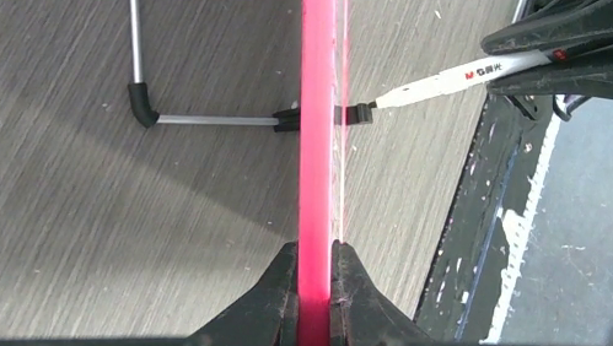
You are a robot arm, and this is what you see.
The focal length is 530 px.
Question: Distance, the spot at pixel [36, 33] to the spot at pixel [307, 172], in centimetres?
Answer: Approx. 23.9 cm

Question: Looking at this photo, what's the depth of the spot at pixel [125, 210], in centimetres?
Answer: Approx. 30.8 cm

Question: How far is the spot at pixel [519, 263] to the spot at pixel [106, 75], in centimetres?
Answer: Approx. 44.8 cm

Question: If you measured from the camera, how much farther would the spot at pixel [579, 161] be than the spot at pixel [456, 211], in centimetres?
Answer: Approx. 14.4 cm

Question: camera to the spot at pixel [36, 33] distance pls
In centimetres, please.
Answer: Approx. 28.0 cm

